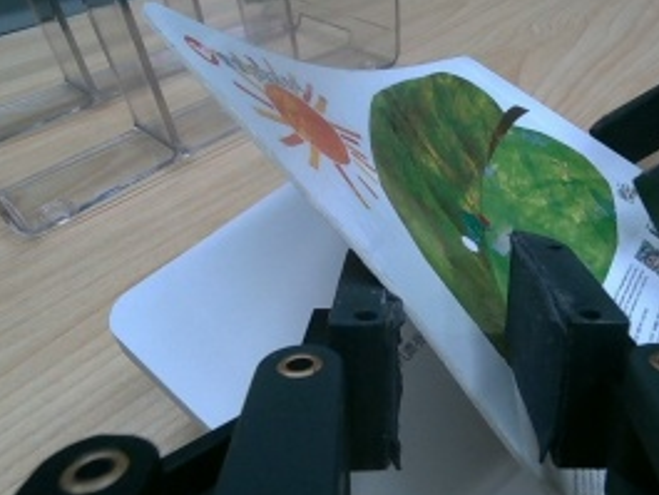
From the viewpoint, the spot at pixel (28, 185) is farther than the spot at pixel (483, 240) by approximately 14.2 centimeters.
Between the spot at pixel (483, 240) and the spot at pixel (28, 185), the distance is 23.9 centimeters.
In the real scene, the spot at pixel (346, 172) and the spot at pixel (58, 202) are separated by 19.9 centimeters, point to point.
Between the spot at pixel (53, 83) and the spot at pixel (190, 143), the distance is 14.4 centimeters.
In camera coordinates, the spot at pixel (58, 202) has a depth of 27.3 centimeters.
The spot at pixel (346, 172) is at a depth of 12.2 centimeters.
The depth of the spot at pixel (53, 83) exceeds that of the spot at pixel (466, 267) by 25.5 centimeters.
